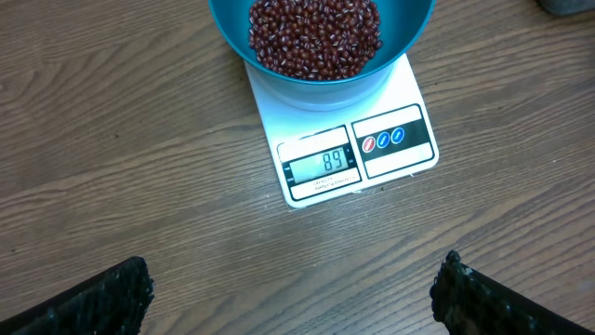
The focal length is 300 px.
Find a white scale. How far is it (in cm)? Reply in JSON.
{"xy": [348, 148], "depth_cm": 28.3}
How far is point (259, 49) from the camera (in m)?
0.261
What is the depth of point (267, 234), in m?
0.292
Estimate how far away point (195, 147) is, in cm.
30.4
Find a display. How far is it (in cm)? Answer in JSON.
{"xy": [323, 163], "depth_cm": 28.3}
